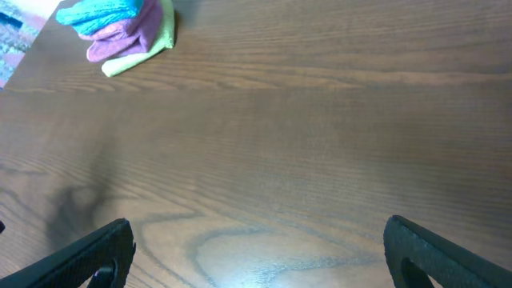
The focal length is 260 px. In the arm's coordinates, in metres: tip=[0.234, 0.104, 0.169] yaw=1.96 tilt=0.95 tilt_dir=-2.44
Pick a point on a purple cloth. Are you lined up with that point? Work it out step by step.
Purple cloth: pixel (120, 29)
Where the gripper would land if lowered straight down: (330, 258)
Offset right in the image ≈ -0.274 m
Offset up in the image ≈ 0.335 m
Image right, in the arm's axes = (cos(yaw), sin(yaw)) = (cos(1.96), sin(1.96)) = (-0.379, 0.925)
Image up, in the arm's axes = (-sin(yaw), cos(yaw)) = (-0.925, -0.379)
Move = offset right × image right + offset up × image up = -0.274 × (-0.379, 0.925) + 0.335 × (-0.925, -0.379) = (-0.206, -0.380) m
New position = tip + move = (0.234, 0.104) + (-0.206, -0.380) = (0.028, -0.276) m
Distance to move = √((-0.206)² + (-0.380)²) = 0.432 m
Lined up (within 0.02 m)? 0.432 ≥ 0.02, so no
